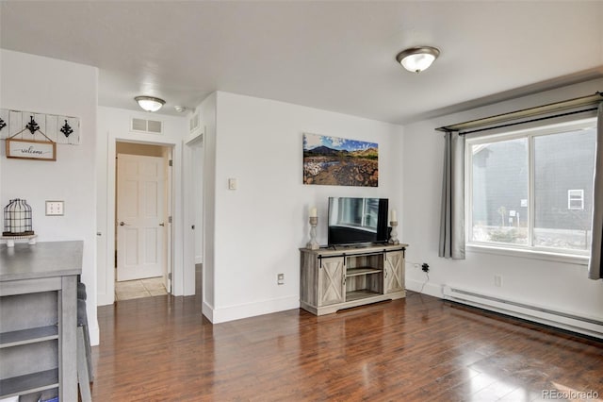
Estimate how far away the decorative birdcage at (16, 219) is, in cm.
263.7
